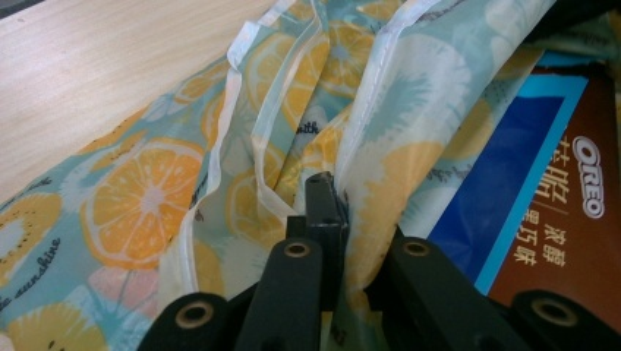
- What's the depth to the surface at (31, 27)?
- It's roughly 216 millimetres from the lens.
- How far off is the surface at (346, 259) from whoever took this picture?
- The depth is 80 millimetres.
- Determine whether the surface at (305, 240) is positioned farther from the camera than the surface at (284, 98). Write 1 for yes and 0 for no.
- 0
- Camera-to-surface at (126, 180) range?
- 126 millimetres from the camera.
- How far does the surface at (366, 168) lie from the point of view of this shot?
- About 84 millimetres from the camera.
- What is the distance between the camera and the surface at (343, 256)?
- Depth: 80 millimetres.
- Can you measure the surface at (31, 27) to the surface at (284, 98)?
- My estimate is 215 millimetres.
